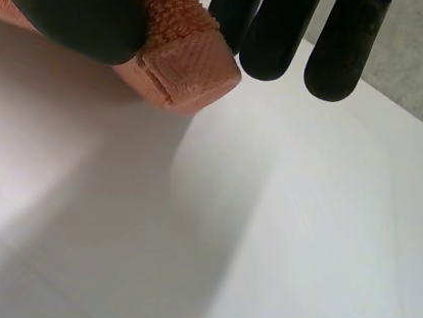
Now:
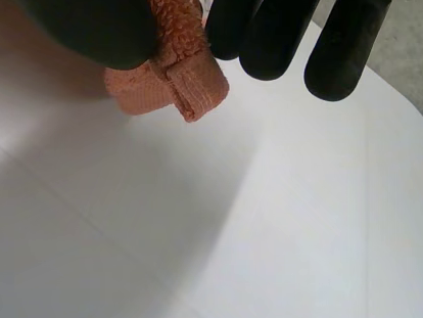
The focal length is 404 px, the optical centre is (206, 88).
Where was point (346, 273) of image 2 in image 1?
out of view
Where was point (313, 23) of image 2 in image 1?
hidden
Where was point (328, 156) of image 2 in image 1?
[353, 210]
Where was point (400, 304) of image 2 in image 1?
out of view
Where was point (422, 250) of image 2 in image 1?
out of view
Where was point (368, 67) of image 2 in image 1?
[390, 100]
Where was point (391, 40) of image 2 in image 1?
[412, 71]
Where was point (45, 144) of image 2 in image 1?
[53, 237]
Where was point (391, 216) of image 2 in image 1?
out of view
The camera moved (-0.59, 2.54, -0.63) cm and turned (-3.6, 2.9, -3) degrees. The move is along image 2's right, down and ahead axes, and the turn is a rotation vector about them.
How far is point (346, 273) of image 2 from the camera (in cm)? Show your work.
In image 1: out of view, so can't triangulate
Estimated depth ≈ 24.9 cm
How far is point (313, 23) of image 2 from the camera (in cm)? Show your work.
In image 1: hidden, so can't triangulate
Estimated depth ≈ 64.5 cm
